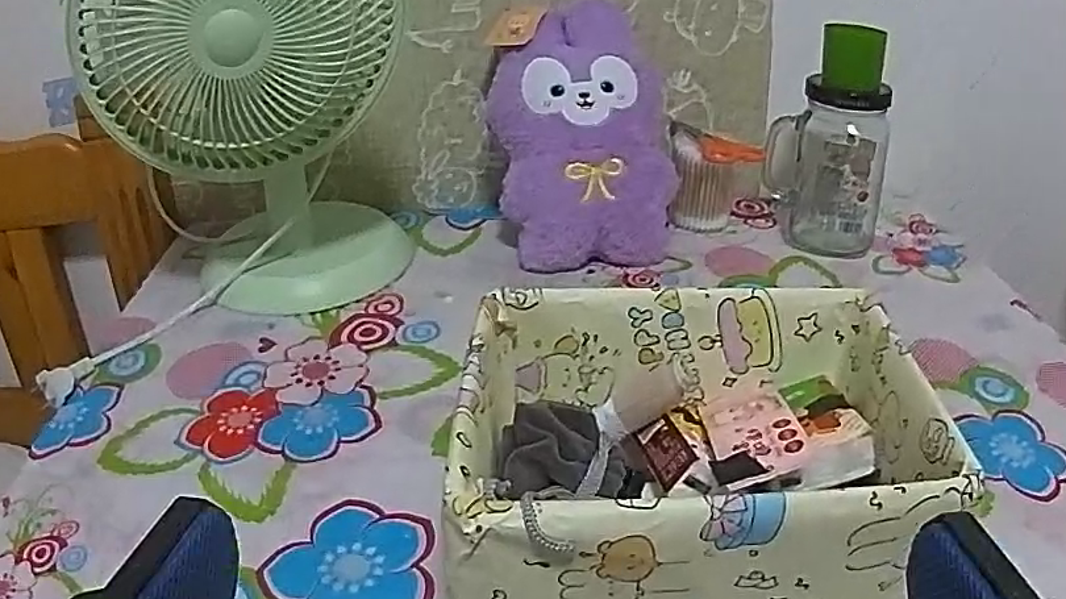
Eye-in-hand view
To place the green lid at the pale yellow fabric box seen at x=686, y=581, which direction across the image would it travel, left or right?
left
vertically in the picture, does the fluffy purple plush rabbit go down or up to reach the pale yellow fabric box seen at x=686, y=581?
down
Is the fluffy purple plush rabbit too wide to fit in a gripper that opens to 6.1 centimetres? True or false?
true
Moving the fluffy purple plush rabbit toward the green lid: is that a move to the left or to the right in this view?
right
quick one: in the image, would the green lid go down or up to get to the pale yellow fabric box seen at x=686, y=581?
down
